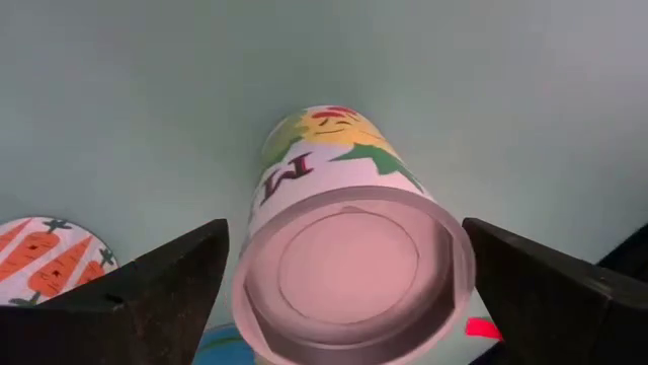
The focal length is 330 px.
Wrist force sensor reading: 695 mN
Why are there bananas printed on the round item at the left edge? Those are carrots, not bananas.
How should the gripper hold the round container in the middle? Gently, by its sides.
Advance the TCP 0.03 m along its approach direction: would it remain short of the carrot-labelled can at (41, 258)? no
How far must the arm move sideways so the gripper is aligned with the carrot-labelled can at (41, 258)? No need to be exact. left by 0.13 m
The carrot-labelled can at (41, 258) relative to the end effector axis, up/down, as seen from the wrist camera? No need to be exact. down by 0.02 m
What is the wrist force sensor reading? The wrist force sensor reads 695 mN.
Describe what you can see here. A round container with a colourful cartoon print sits between two dark gripper fingers, with a few other items partly in view on a pale surface.
